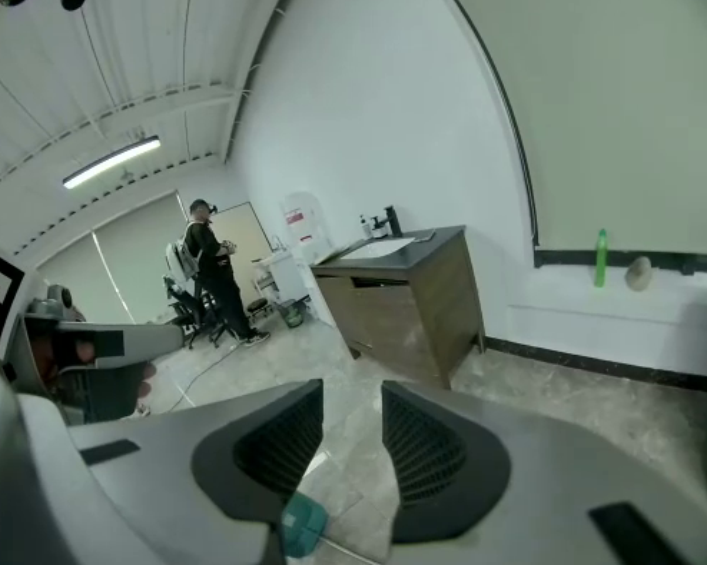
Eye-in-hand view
how far away is the surface at (x=173, y=132) from the surface at (x=440, y=332)
In feet, please. A rough figure will do. Just the number. -> 13
Does the surface at (x=440, y=168) lie farther from the camera than the surface at (x=251, y=136)? Return a boolean. -> False
In this picture, how far from the camera is the surface at (x=261, y=291)? In feet, please. A rough figure will do. Just the number. -> 8
